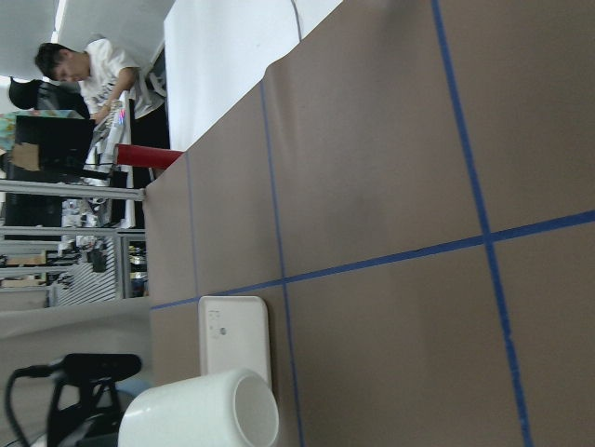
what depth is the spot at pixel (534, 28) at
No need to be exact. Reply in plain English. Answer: The distance from the camera to the spot at pixel (534, 28) is 17 in.
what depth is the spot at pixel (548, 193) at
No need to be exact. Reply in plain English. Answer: The distance from the camera to the spot at pixel (548, 193) is 16 in.
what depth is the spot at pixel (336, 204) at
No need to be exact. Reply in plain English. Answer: The distance from the camera to the spot at pixel (336, 204) is 26 in.
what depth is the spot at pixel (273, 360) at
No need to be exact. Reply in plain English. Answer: The distance from the camera to the spot at pixel (273, 360) is 31 in.
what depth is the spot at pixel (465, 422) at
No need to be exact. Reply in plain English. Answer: The distance from the camera to the spot at pixel (465, 422) is 19 in.
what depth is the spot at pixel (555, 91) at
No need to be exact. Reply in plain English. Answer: The distance from the camera to the spot at pixel (555, 91) is 16 in.
